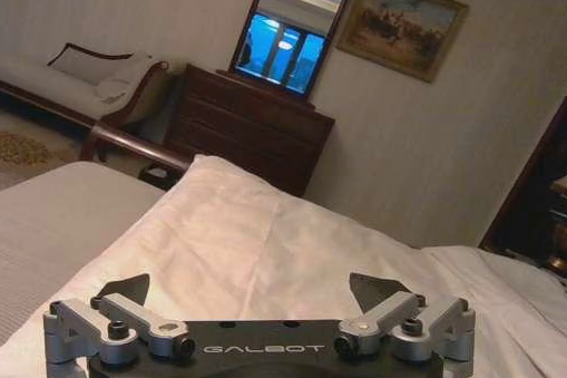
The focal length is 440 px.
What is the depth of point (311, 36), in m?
3.485
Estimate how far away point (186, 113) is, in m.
3.291
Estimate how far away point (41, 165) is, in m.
2.738
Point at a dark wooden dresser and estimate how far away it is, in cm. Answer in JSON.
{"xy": [231, 119], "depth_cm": 324.8}
